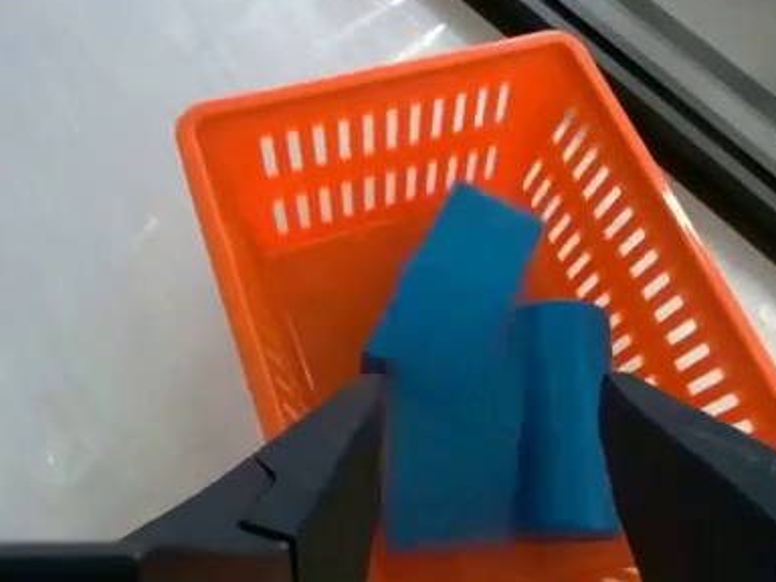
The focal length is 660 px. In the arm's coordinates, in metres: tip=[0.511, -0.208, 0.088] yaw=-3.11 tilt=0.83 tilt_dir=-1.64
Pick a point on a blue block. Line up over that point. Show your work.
Blue block: at (564, 490)
Where the gripper would land: (466, 473)
Offset right in the image ~ 0.025 m
Offset up in the image ~ -0.002 m
Image right, in the arm's axes = (cos(yaw), sin(yaw)) = (cos(-3.11), sin(-3.11)) = (-1.000, -0.032)
Image up, in the arm's axes = (-sin(yaw), cos(yaw)) = (0.032, -1.000)
Move = offset right * image right + offset up * image up = 0.025 * (-1.000, -0.032) + (-0.002) * (0.032, -1.000) = (-0.025, 0.001) m
New position = tip + move = (0.511, -0.208) + (-0.025, 0.001) = (0.486, -0.207) m
Length of the move = sqrt((-0.025)**2 + 0.001**2) = 0.025 m
Lined up to begin with (within 0.02 m)? 0.025 >= 0.02, so no
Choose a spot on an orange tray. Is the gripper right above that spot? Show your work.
Orange tray: at (326, 160)
Where the gripper would land: (466, 473)
Offset right in the image ~ -0.040 m
Offset up in the image ~ 0.086 m
Image right, in the arm's axes = (cos(yaw), sin(yaw)) = (cos(-3.11), sin(-3.11)) = (-1.000, -0.032)
Image up, in the arm's axes = (-sin(yaw), cos(yaw)) = (0.032, -1.000)
Move = offset right * image right + offset up * image up = -0.040 * (-1.000, -0.032) + 0.086 * (0.032, -1.000) = (0.043, -0.085) m
New position = tip + move = (0.511, -0.208) + (0.043, -0.085) = (0.554, -0.293) m
Length of the move = sqrt(0.043**2 + (-0.085)**2) = 0.095 m
Lined up (within 0.02 m)? 0.095 >= 0.02, so no
